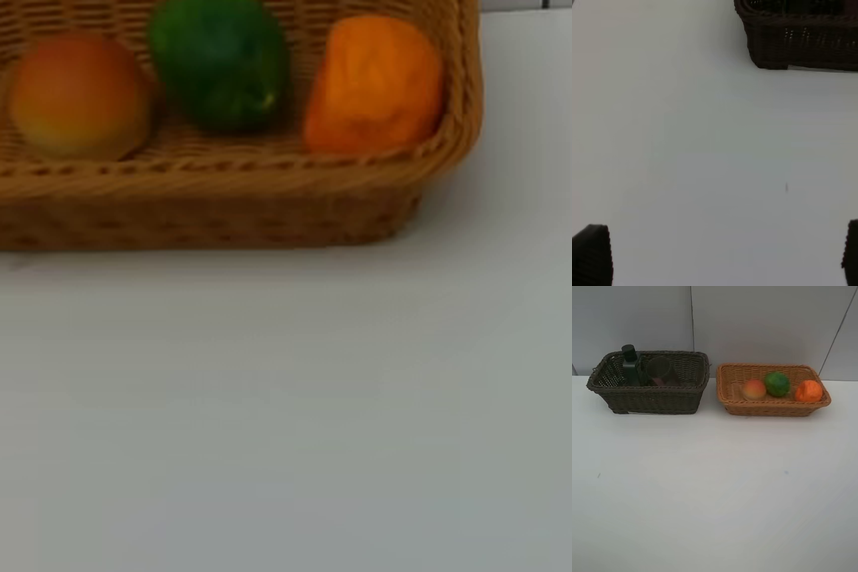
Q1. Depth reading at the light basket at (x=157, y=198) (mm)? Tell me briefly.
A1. The light basket at (x=157, y=198) has a depth from the camera of 533 millimeters.

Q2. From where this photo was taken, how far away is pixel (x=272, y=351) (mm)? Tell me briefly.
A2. Along the camera's viewing axis, pixel (x=272, y=351) is 535 millimeters out.

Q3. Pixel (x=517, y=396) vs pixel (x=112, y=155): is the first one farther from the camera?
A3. nope

